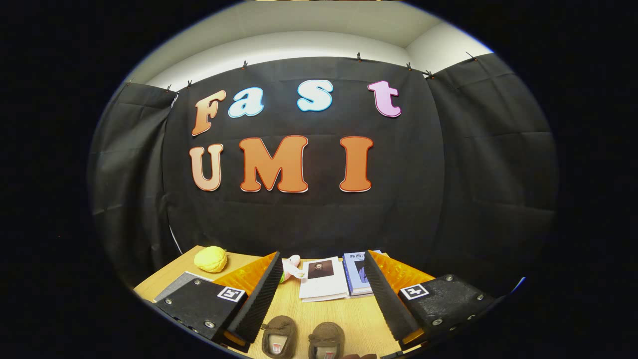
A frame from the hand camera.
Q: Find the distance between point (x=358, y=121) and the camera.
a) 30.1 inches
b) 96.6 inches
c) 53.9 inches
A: a)
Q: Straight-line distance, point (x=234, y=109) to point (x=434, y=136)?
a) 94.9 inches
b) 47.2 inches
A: b)
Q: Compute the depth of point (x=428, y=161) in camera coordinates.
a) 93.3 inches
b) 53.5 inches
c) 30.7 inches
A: c)
